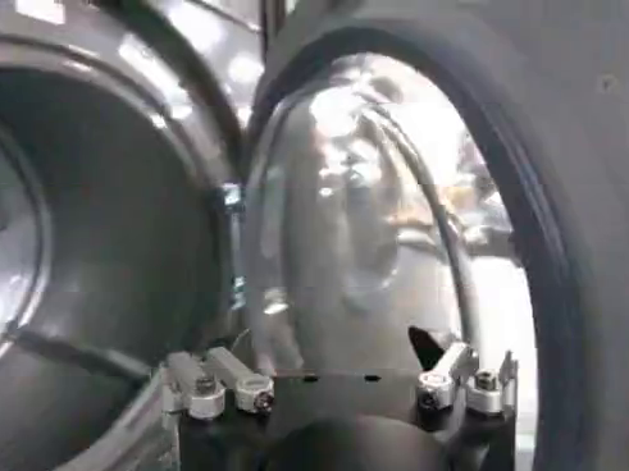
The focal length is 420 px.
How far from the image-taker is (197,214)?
0.508 meters

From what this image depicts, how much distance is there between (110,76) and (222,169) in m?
0.166

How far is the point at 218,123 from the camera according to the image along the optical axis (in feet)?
1.594

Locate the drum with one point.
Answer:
(22, 242)

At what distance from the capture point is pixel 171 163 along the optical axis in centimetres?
45.7

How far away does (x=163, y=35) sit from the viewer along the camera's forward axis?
409mm

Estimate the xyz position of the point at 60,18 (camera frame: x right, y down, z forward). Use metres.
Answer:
(-0.195, -0.167, 0.326)

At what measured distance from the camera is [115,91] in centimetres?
37.3

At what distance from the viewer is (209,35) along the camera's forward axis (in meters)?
0.504

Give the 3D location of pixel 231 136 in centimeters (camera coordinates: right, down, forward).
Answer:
(-9.9, -11.8, 50.4)

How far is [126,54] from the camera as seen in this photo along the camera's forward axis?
38.0 cm

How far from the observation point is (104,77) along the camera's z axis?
0.360 m
